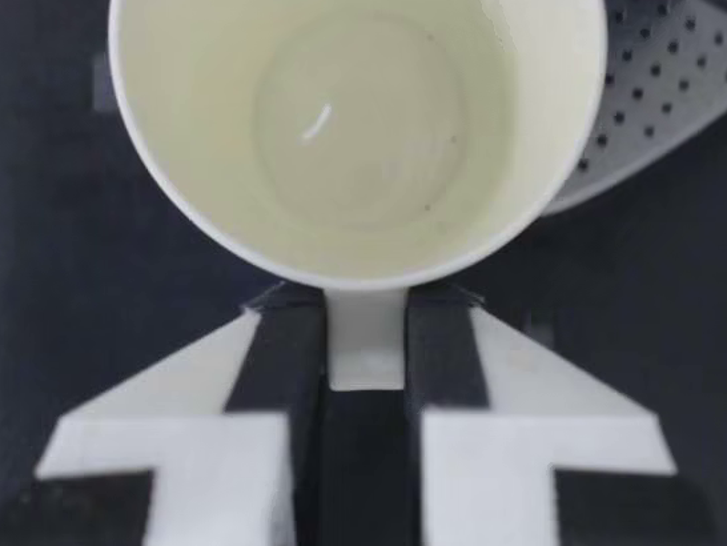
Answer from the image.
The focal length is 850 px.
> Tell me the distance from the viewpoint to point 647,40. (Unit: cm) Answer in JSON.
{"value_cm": 24.9}
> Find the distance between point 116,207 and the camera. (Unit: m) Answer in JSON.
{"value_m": 0.277}
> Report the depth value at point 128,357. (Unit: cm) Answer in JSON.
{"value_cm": 27.2}
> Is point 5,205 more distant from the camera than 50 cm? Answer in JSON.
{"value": false}
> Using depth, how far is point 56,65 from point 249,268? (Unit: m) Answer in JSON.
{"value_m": 0.093}
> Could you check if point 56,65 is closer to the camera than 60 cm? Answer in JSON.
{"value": true}
